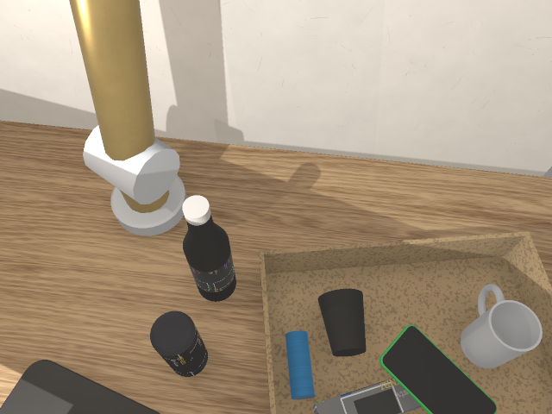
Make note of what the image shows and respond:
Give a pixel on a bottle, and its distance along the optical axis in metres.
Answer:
(208, 251), 0.559 metres

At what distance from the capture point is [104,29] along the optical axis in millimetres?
474

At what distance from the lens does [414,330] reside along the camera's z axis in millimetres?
607

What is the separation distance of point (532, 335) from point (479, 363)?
8.5 cm

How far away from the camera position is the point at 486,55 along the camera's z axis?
0.673m

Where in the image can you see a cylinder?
(299, 365)

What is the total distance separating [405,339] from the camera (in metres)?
0.601

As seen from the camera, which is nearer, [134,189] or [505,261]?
[134,189]

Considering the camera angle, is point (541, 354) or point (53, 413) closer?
point (53, 413)

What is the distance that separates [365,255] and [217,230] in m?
0.243

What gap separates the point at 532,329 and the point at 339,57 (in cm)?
47.1

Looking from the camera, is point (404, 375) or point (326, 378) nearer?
point (404, 375)

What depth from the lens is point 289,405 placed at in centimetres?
61.4

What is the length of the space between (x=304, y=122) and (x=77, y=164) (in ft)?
1.384

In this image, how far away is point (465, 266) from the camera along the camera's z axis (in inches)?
28.37

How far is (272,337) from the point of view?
66.1cm

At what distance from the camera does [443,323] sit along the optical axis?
0.674 m

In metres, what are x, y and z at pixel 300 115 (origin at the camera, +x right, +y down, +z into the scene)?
(0.045, -0.168, 0.831)

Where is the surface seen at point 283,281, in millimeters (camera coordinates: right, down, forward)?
(11, 116, 705)
